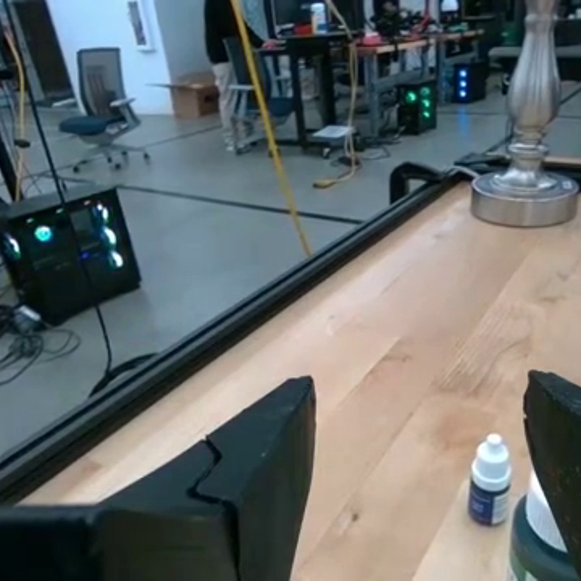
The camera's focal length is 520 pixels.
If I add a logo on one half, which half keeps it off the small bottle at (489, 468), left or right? Left.
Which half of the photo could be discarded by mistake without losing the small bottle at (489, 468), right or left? Left.
